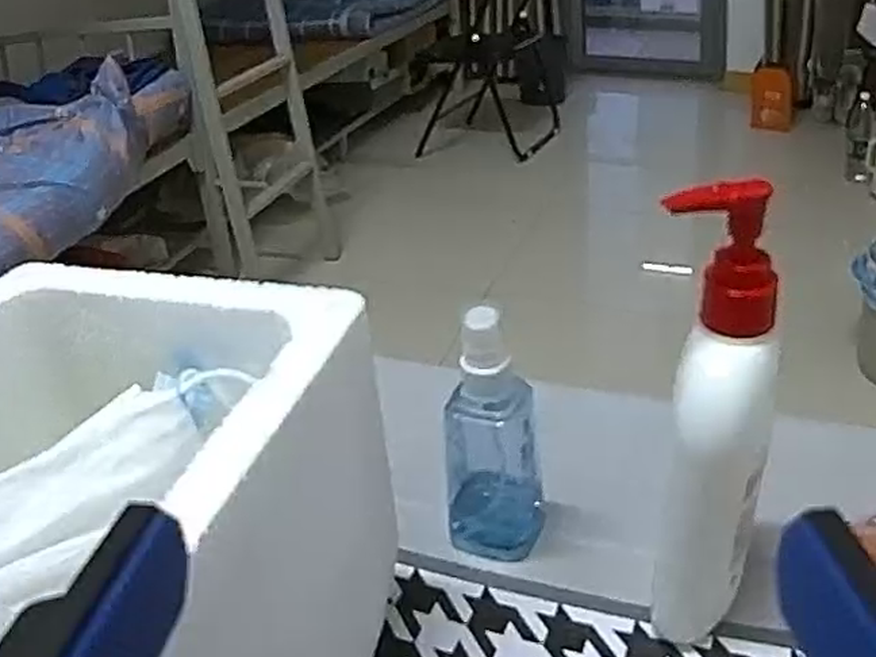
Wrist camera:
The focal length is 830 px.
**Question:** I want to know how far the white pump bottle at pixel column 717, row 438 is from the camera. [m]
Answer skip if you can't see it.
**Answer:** Approximately 0.276 metres

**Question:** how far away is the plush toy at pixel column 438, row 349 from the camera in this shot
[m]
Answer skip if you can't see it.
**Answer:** skip

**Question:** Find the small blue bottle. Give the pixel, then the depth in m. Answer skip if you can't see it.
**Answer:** column 496, row 438, 0.355 metres

